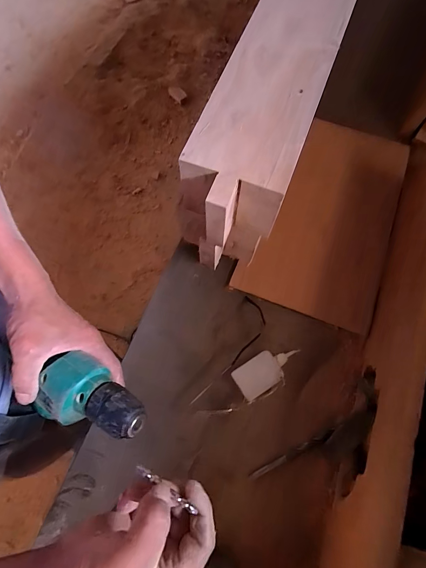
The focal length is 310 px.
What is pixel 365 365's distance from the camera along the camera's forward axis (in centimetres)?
43.9

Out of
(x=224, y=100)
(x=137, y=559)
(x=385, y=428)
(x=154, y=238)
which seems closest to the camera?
(x=137, y=559)

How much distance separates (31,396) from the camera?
1.030 feet

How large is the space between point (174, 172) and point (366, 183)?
1229 millimetres

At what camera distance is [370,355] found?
44.0 cm

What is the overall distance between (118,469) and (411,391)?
1.246 feet

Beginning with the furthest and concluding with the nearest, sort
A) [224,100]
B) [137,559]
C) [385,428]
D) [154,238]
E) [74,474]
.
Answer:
[154,238], [74,474], [385,428], [224,100], [137,559]

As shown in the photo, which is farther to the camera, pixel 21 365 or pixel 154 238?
pixel 154 238

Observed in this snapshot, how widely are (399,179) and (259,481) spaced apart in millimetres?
563

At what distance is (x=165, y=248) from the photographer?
4.549ft

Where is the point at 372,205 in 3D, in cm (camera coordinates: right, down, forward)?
(28.9, -14.3, 55.2)

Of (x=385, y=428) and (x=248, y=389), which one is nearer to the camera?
(x=385, y=428)

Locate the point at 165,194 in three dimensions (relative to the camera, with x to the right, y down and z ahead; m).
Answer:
(-0.237, -0.449, 1.525)

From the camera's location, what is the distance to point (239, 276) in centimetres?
51.4

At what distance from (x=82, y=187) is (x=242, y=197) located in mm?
1447

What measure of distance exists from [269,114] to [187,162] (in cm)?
9.1

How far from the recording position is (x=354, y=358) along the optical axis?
0.45m

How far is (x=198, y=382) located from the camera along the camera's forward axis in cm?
43.5

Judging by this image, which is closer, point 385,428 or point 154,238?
point 385,428

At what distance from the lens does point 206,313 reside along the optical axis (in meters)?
0.48

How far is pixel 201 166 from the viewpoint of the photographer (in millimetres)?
260

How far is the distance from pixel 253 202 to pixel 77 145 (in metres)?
1.81

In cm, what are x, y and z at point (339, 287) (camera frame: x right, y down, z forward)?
(22.8, 0.7, 55.1)
